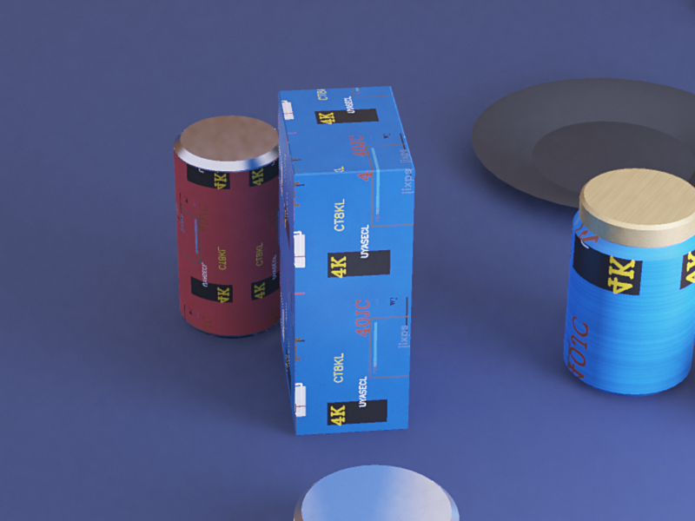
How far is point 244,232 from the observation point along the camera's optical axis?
124.6 centimetres

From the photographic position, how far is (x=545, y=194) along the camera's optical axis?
4.634 ft

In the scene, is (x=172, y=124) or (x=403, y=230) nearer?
(x=403, y=230)

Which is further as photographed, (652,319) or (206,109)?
(206,109)

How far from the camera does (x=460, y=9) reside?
1701 mm

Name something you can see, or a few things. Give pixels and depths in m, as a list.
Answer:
- plate (585,135): 1.509 m
- box (345,259): 1.144 m

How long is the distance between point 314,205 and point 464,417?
17.4 cm

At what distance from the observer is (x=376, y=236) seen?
1139 millimetres

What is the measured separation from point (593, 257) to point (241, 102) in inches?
17.17

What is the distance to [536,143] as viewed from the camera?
4.913ft

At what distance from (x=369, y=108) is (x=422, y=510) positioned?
23.3 cm

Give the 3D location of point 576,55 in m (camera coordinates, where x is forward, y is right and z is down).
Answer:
(1.631, 0.176, -0.158)

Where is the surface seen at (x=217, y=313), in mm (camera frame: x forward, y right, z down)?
(1274, -78, 32)

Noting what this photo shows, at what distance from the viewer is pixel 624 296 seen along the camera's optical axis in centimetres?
119.7

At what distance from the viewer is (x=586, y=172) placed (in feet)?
4.796

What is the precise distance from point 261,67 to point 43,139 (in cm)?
19.2

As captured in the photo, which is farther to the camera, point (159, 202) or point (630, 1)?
point (630, 1)

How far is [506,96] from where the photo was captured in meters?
1.530
